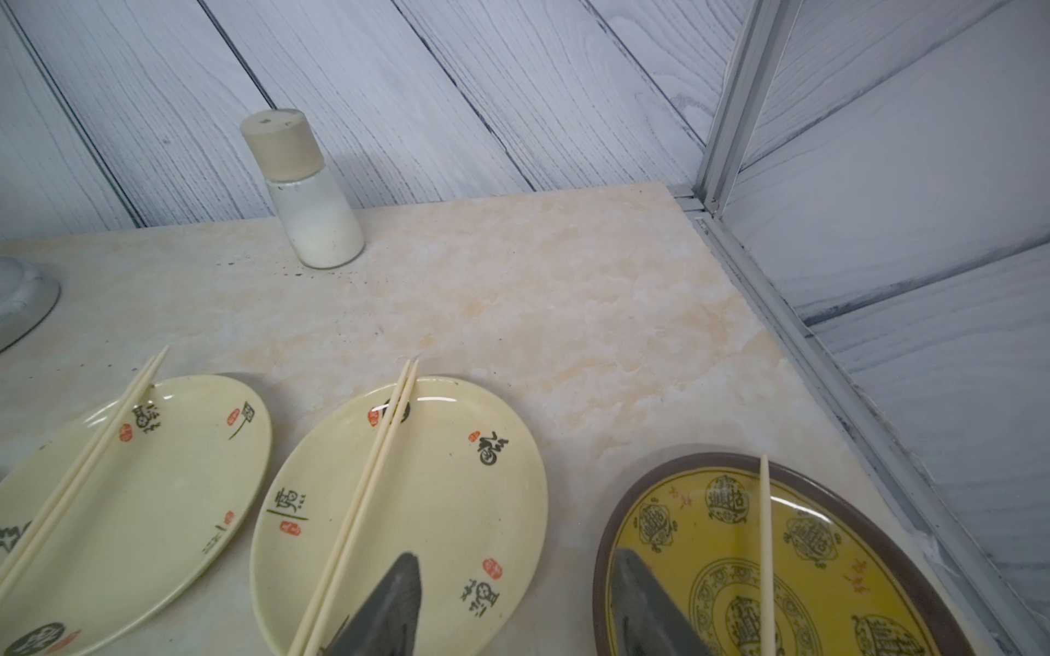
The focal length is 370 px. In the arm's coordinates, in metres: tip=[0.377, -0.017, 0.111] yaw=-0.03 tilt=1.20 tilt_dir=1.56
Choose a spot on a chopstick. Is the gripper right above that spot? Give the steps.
Chopstick: at (319, 609)
Where the gripper would land: (529, 622)
Gap right in the image ≈ -0.097 m
Gap up in the image ≈ 0.003 m
Image right, in the arm's axes = (cos(yaw), sin(yaw)) = (cos(-0.03), sin(-0.03)) = (1.000, -0.030)
Image up, in the arm's axes = (-sin(yaw), cos(yaw)) = (0.030, 1.000)
Move = gap right * image right + gap up * image up = -0.097 * (1.000, -0.030) + 0.003 * (0.030, 1.000) = (-0.097, 0.006) m
Goal = tip + move = (0.377, -0.017) + (-0.097, 0.006) = (0.280, -0.011) m
Distance to move = sqrt((-0.097)^2 + 0.006^2) = 0.097 m
Lined up (within 0.02 m)? 0.097 >= 0.02, so no
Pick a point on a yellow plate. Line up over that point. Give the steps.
Yellow plate: at (858, 604)
Where the gripper would land: (529, 622)
Gap right in the image ≈ 0.145 m
Gap up in the image ≈ 0.006 m
Image right, in the arm's axes = (cos(yaw), sin(yaw)) = (cos(-0.03), sin(-0.03)) = (1.000, -0.030)
Image up, in the arm's axes = (-sin(yaw), cos(yaw)) = (0.030, 1.000)
Move = gap right * image right + gap up * image up = 0.145 * (1.000, -0.030) + 0.006 * (0.030, 1.000) = (0.145, 0.002) m
Goal = tip + move = (0.377, -0.017) + (0.145, 0.002) = (0.522, -0.015) m
Distance to move = sqrt(0.145^2 + 0.002^2) = 0.145 m
Lined up to begin with (within 0.02 m)? 0.145 >= 0.02, so no
